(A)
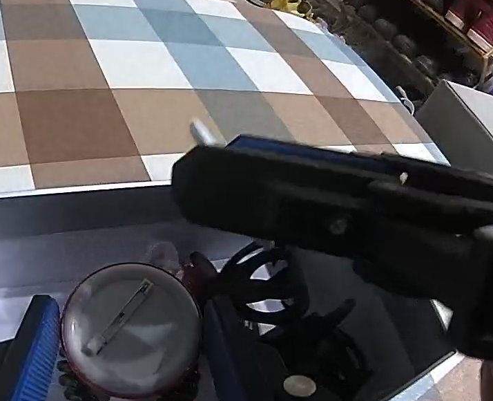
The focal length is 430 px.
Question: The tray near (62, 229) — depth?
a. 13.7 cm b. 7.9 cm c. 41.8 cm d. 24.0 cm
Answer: a

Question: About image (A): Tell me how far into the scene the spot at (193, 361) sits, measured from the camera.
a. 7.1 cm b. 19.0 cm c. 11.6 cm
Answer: c

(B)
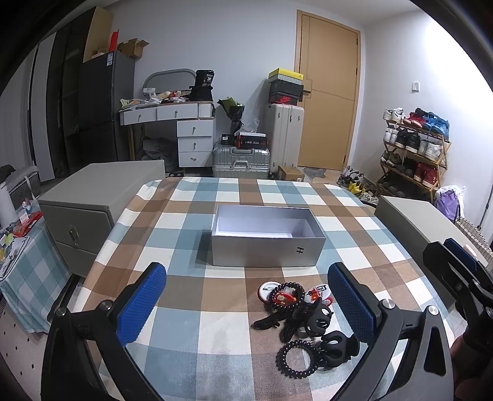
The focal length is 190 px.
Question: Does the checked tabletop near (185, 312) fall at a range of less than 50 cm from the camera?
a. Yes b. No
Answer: a

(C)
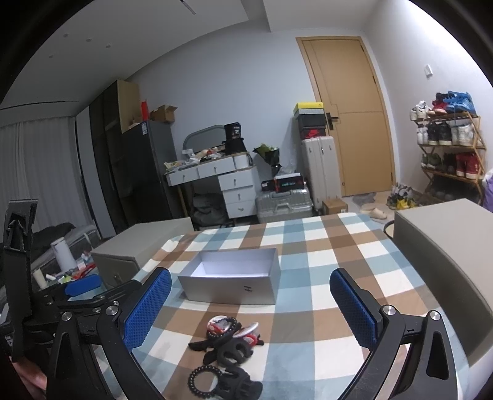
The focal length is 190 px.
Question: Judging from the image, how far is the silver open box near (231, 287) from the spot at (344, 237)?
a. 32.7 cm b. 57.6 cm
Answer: a

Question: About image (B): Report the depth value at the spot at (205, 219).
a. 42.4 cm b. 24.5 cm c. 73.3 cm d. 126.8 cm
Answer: a

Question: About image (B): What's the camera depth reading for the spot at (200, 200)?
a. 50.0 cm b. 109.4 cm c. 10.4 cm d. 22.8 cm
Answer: a

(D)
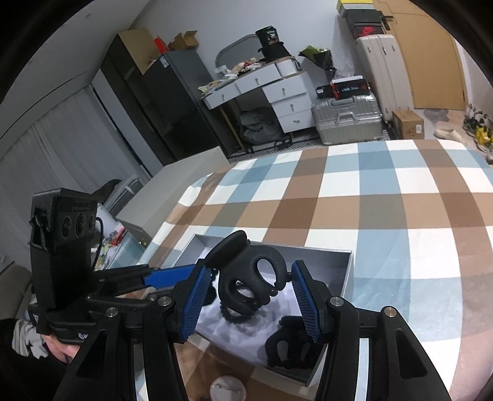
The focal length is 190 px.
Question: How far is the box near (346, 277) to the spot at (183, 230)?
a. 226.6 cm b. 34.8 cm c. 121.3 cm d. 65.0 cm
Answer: b

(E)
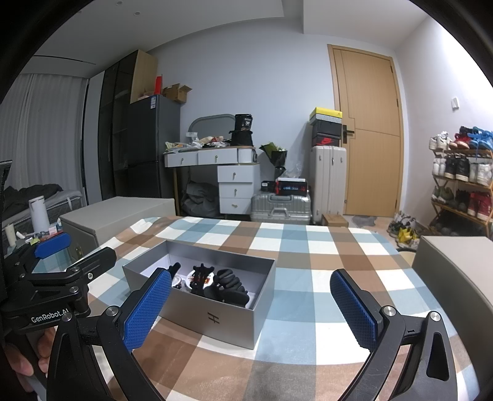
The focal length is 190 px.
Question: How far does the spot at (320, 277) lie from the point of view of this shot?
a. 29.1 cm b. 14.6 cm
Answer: a

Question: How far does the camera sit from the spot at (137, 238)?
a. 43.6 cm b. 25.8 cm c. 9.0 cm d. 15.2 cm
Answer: a

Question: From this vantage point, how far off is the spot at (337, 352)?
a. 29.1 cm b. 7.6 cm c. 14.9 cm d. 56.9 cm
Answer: c

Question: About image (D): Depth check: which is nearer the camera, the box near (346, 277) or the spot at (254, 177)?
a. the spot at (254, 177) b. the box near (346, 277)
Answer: b

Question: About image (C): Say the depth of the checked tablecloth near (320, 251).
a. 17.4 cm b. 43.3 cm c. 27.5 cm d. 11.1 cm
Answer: b

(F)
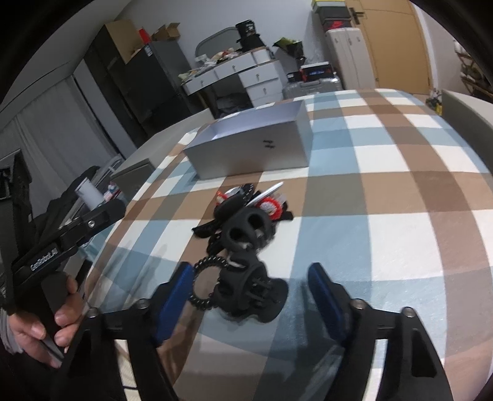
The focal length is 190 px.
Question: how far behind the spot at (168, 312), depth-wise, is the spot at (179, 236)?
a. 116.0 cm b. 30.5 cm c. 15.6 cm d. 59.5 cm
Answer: c

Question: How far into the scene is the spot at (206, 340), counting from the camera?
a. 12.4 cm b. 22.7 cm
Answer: a

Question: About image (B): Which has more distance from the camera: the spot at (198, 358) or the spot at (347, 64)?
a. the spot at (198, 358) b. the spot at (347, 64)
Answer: b

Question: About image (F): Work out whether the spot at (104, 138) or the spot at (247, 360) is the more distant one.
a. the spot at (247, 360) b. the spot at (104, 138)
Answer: b

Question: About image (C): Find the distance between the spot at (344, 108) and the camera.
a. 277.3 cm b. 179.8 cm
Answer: b

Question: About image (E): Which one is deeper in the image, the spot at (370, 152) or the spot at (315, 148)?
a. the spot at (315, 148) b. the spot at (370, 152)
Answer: b

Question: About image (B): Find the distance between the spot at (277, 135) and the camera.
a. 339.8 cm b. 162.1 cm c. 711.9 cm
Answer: b

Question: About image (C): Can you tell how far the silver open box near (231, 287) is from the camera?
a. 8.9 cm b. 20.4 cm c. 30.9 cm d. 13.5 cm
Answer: c

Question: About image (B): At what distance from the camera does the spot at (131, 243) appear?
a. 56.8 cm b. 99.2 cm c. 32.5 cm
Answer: c

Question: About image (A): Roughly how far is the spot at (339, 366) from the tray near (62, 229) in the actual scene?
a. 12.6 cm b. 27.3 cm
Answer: a

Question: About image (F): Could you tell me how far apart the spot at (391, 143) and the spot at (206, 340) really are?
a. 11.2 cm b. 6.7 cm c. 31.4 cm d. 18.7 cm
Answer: c

